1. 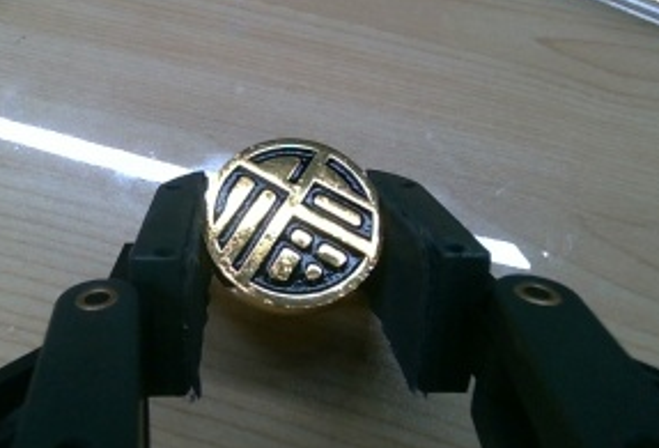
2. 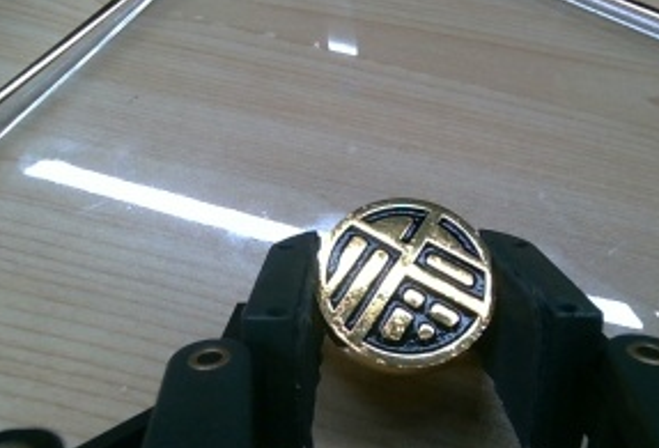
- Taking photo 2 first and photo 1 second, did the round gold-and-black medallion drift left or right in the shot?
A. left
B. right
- A
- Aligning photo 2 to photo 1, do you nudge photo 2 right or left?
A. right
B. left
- B
